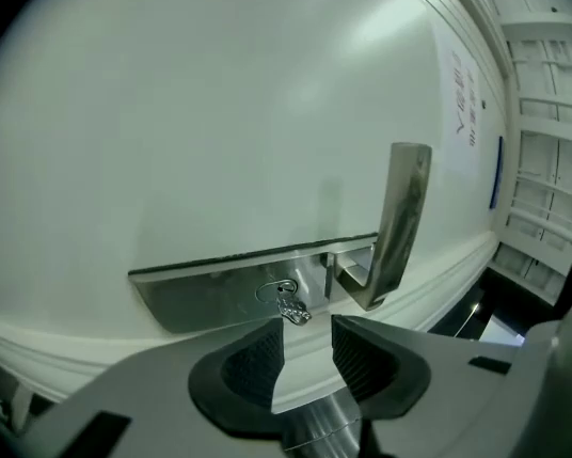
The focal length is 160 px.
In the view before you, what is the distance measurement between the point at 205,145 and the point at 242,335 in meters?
0.117

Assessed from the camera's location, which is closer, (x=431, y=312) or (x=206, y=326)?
(x=206, y=326)

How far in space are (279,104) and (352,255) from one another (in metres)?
0.141

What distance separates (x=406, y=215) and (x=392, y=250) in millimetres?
25

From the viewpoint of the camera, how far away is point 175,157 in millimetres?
94

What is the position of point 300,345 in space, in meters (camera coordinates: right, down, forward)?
(0.012, 0.117, 0.139)

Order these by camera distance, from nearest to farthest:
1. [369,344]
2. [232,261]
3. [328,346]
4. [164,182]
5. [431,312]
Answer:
1. [369,344]
2. [164,182]
3. [232,261]
4. [328,346]
5. [431,312]

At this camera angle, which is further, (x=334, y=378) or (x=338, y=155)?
(x=334, y=378)

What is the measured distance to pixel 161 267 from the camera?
0.361 feet

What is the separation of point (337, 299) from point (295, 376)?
10.3 cm

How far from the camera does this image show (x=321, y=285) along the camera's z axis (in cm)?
14.4

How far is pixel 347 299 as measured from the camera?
17.1cm

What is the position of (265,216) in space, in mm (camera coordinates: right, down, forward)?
(-16, -10, 123)

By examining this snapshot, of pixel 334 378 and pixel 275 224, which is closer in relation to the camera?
pixel 275 224

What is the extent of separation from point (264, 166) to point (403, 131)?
156mm

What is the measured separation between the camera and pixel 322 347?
0.147 m

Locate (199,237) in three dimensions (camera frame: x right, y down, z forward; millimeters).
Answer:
(-64, 6, 114)

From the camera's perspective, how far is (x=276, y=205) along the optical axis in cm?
12.3

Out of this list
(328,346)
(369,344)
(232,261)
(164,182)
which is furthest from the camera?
(328,346)

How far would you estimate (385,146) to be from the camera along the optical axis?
5.27 inches

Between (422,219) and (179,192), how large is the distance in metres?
0.280

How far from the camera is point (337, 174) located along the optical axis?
13.0 centimetres

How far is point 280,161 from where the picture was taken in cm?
11.4
